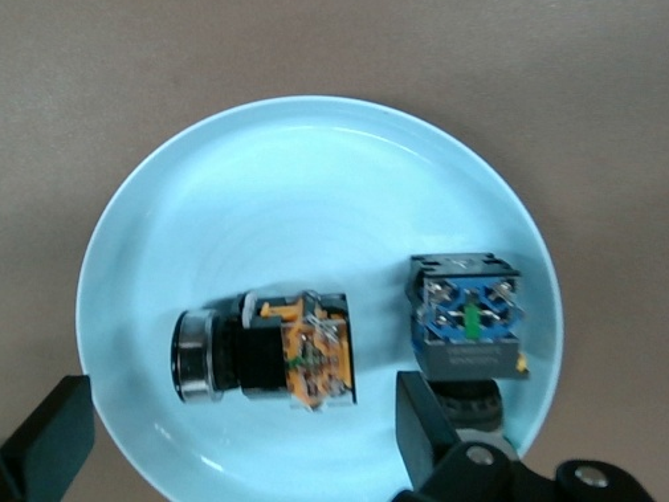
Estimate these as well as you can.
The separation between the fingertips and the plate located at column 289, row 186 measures 7.6 cm.
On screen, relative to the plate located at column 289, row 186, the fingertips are lower.
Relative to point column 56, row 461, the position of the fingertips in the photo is higher.
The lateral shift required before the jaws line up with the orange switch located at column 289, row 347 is 1.4 cm right.
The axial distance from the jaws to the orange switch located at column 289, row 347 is 2.1 cm.
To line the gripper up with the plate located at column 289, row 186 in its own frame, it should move 1.4 cm right and 6.0 cm up.
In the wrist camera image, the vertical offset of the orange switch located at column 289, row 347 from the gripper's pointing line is 0.4 cm up.
